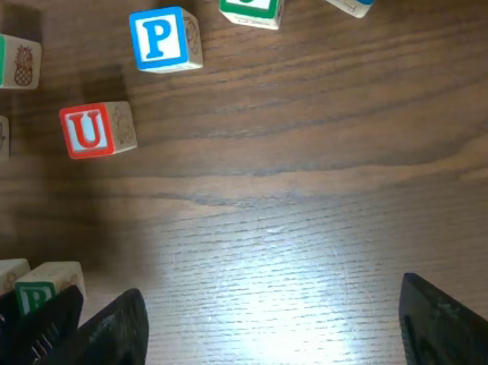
**To approach the block at (163, 27) from its side facing toward the gripper, should you come in from the left or right, in the camera's view? Format: JSON**
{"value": "right"}

**When the gripper slides sideways to push the block at (163, 27), which side of the gripper leads, left or right, from the camera's view? Format: JSON**
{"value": "left"}

**Ranking the objects by how close they appear to the image's bottom edge, closest first, does the red-edged cube at (98, 124) rank above the pineapple drawing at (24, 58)? Format: JSON**
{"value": "yes"}

**To move the red-edged cube at (98, 124) toward the frame edge it is already nearest, should the wrist yaw right or left? Format: JSON**
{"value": "right"}

